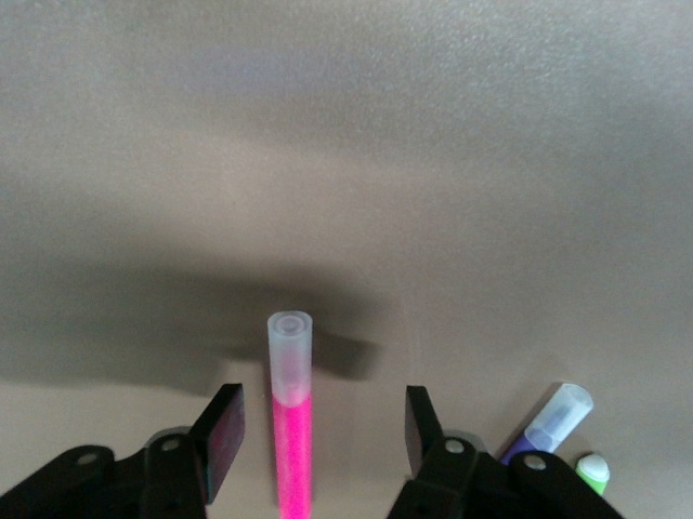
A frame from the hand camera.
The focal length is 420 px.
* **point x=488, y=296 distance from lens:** 15.9 centimetres
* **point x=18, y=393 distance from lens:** 15.2 centimetres
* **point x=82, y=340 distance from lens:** 14.3 centimetres
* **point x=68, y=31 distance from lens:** 9.8 centimetres
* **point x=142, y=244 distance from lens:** 12.8 centimetres
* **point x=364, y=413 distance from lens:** 18.4 centimetres
